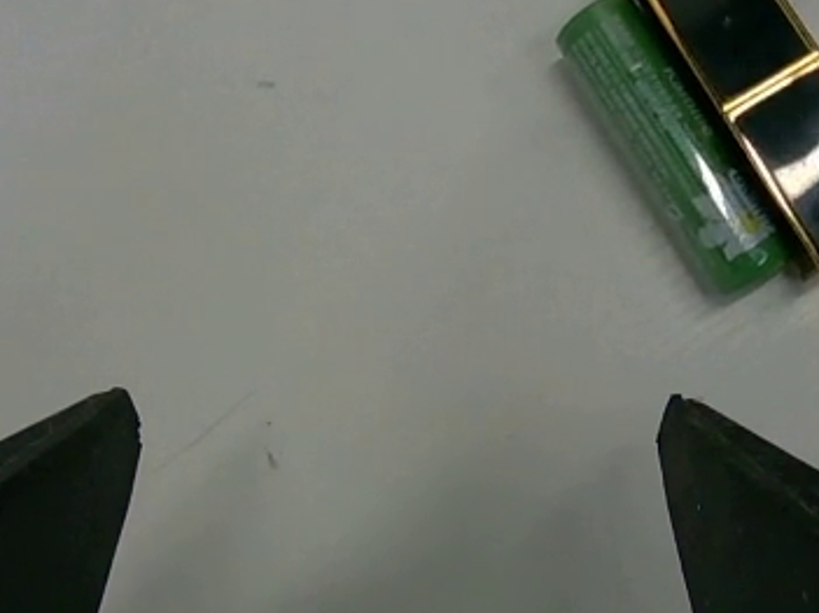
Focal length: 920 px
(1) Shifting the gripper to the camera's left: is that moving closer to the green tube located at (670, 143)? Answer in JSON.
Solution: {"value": "no"}
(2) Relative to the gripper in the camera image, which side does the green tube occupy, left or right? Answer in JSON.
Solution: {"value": "right"}
